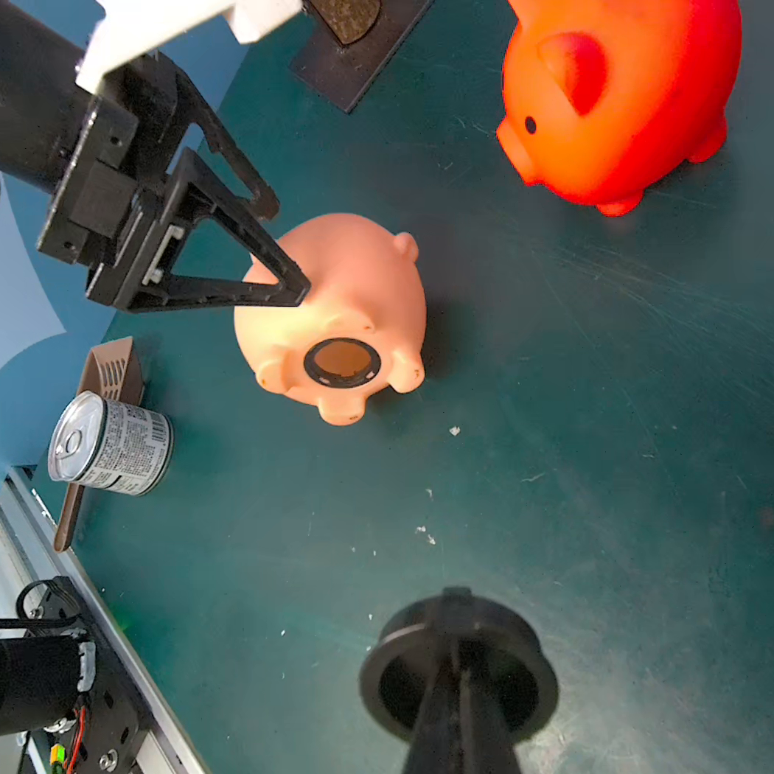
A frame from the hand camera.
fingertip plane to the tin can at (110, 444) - 0.298 meters
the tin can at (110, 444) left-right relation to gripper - left
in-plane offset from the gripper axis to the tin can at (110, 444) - 0.282 meters left and 0.113 meters down
